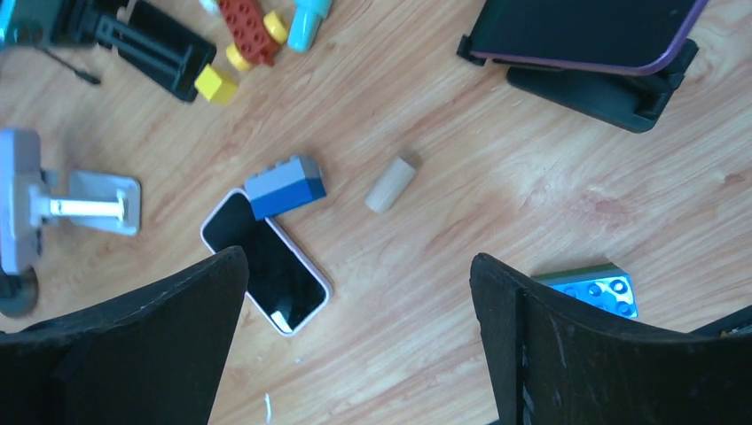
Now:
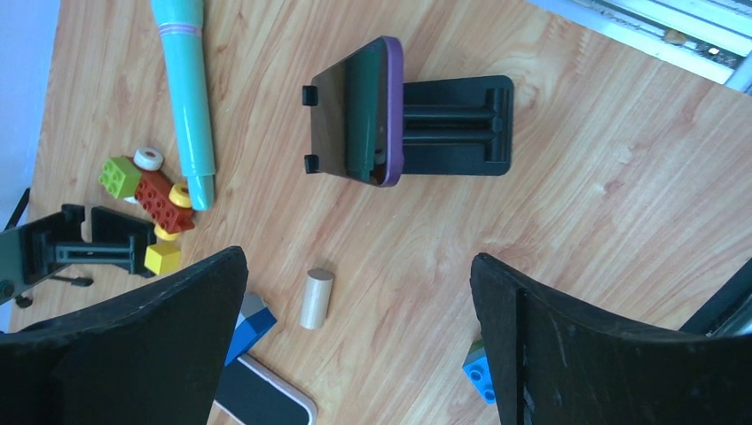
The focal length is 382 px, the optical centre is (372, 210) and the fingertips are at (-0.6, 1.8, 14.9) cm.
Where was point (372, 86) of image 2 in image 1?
out of view
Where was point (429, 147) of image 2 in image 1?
[583, 80]
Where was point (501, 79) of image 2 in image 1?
[691, 43]
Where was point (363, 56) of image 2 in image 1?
out of view
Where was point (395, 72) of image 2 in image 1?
out of view
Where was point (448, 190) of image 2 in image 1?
[576, 128]
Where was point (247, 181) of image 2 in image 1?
[359, 42]
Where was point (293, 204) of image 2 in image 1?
[402, 83]
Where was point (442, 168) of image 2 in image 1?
[585, 105]
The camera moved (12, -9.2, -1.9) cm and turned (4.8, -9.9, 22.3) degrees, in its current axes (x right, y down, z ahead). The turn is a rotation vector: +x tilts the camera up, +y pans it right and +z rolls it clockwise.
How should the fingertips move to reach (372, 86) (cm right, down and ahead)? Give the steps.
Same point in image 1: out of view, so can't triangulate
Depth ≈ 18.3 cm
Right of the camera = (x - centre x) · depth / focal length = (372 - 372) · 18.3 / 382 = 0.0 cm
Down from the camera = (y - centre y) · depth / focal length = (86 - 210) · 18.3 / 382 = -5.9 cm
Offset = (right, down, depth) - fingertips = (0.0, -5.9, 18.3) - (-0.6, 1.8, 14.9) = (0.6, -7.7, 3.4) cm
If I closed now, would that point be between the fingertips? no
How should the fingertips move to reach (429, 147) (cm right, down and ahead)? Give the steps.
Same point in image 1: (583, 80)
Lens distortion: small
With the camera's turn undone = (583, 80) rotated by (-4.8, 9.9, -22.3) degrees = (601, 15)
Parallax in x = 601 - 429 = 172 px
Pixels from centre = 601 - 372 = 229 px
Depth = (focal length · move right - pixels from centre · move ahead) / parallax = (382 · 12 - 229 · (-1.9)) / 172 = (4584 - (-435.1)) / 172 = 5019.1 / 172 = 29.2 cm
Right of the camera = (x - centre x) · depth / focal length = (429 - 372) · 29.2 / 382 = 4.4 cm
Down from the camera = (y - centre y) · depth / focal length = (147 - 210) · 29.2 / 382 = -4.8 cm
Offset = (right, down, depth) - fingertips = (4.4, -4.8, 29.2) - (-0.6, 1.8, 14.9) = (5.0, -6.6, 14.3) cm
If I closed now, would that point be between the fingertips? no
